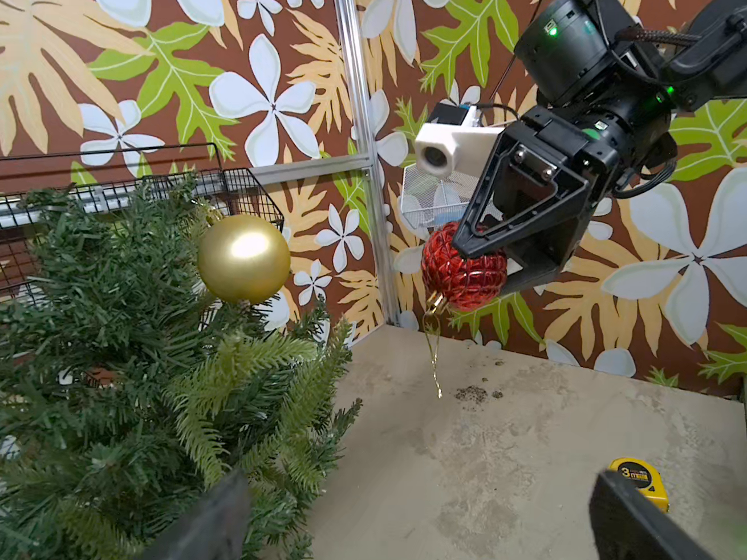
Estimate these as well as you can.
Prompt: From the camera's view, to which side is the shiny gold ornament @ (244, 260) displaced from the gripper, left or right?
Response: left

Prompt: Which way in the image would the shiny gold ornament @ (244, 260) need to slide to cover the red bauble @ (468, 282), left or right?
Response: right

